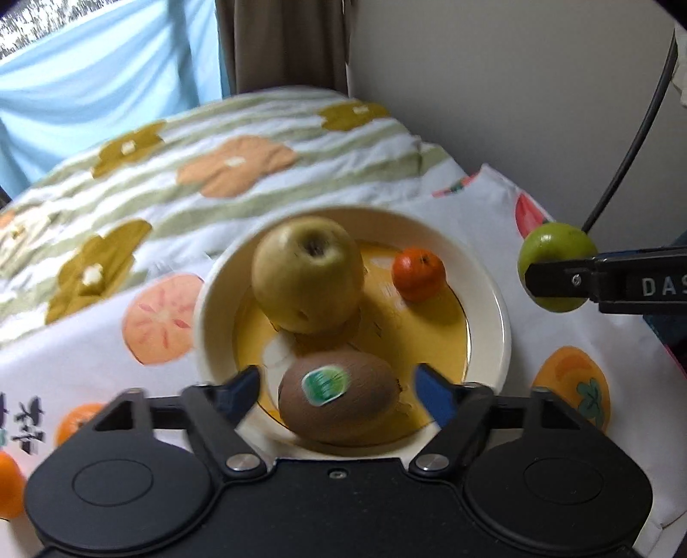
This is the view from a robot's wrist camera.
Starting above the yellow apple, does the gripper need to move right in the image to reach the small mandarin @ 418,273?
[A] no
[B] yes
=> B
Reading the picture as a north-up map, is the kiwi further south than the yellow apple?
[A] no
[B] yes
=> B
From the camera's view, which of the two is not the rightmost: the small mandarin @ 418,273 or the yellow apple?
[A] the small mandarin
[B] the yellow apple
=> B
